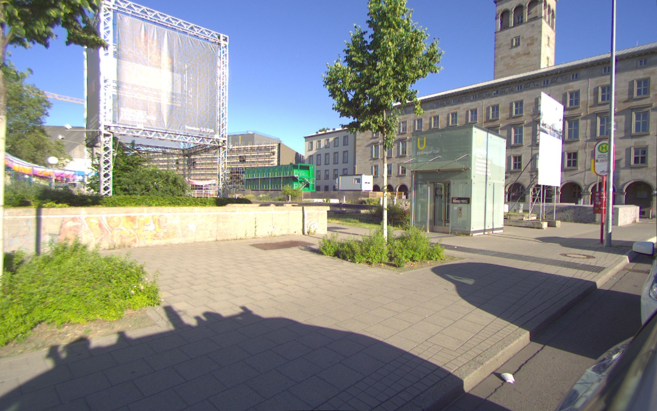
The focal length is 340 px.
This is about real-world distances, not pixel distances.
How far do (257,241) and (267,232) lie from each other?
121 centimetres

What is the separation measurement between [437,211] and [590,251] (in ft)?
20.6

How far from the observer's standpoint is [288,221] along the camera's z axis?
1107cm

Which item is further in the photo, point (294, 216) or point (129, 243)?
point (294, 216)

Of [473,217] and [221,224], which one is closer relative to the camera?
[221,224]

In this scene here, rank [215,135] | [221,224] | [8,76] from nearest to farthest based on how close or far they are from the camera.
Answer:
[8,76]
[221,224]
[215,135]

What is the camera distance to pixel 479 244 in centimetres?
1033

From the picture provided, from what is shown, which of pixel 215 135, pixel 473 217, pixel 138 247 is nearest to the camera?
pixel 138 247

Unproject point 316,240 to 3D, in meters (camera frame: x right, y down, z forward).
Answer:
(-0.22, 1.08, 9.85)

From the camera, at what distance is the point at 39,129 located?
199 ft

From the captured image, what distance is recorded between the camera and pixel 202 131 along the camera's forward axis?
51.9 ft

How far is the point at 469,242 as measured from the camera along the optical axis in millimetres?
10884

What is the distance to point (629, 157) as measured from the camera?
43.3m

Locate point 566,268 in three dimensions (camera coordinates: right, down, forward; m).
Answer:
(5.09, 1.35, 7.14)

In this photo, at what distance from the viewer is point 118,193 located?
49.0ft

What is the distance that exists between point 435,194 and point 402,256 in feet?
27.1

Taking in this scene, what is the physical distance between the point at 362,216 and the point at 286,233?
857cm

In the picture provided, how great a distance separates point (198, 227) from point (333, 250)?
3.78 meters

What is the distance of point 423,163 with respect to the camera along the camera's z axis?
1462 cm

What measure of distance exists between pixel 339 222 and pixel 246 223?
7.11 meters

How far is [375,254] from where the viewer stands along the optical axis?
721 centimetres

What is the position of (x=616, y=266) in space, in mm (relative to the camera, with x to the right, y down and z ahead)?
(6456, 1392, 7507)
